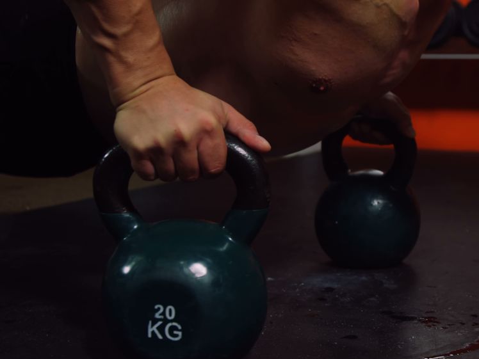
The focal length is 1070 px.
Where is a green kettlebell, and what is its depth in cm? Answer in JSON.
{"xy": [369, 205], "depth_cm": 197.9}
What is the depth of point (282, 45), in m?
1.549
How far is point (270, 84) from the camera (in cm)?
162.3
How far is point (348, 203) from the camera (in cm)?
199.2
